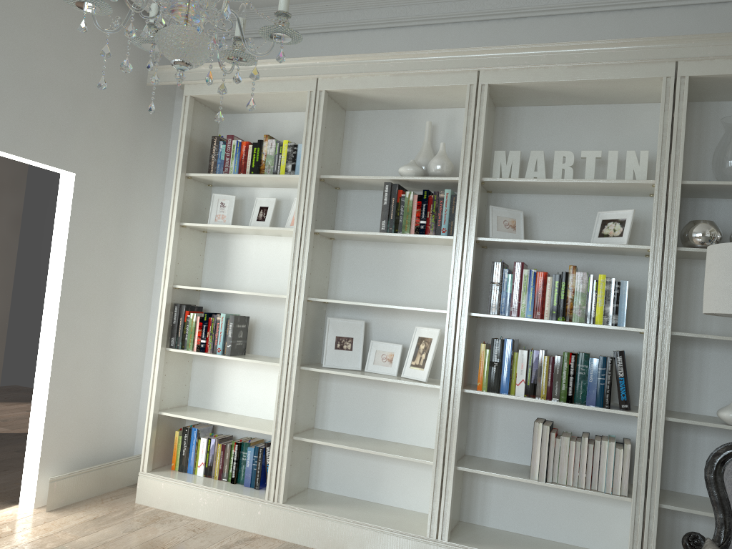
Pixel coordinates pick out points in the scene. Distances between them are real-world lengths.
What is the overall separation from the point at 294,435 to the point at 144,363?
1.45m

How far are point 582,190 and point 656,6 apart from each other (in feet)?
3.63

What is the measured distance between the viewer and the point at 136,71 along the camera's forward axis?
4252mm

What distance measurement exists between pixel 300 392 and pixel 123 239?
63.5 inches

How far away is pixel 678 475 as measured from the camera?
327 centimetres

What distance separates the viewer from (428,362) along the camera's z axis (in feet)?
11.6

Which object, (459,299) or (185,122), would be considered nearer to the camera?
(459,299)

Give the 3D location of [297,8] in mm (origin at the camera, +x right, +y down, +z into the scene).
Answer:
(-463, -1787, 4254)

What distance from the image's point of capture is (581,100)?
11.6 feet

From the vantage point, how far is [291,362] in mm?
3697

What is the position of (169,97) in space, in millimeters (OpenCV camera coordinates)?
(-1417, -1278, 4579)

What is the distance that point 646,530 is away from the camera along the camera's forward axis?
117 inches

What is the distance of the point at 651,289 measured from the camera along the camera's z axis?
305 cm

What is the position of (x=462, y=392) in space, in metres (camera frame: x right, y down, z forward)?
(0.52, 0.63, 3.42)

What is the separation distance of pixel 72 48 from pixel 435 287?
2577mm

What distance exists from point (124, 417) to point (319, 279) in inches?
68.3

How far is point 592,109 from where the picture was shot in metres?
3.58

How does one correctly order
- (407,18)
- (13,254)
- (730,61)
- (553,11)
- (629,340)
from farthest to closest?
(13,254)
(407,18)
(553,11)
(629,340)
(730,61)

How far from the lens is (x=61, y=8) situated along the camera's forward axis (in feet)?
12.0

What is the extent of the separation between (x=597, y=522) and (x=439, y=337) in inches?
50.7

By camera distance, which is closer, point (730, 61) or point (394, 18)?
point (730, 61)

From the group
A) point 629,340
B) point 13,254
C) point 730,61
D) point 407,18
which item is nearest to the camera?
point 730,61

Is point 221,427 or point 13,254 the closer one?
point 221,427
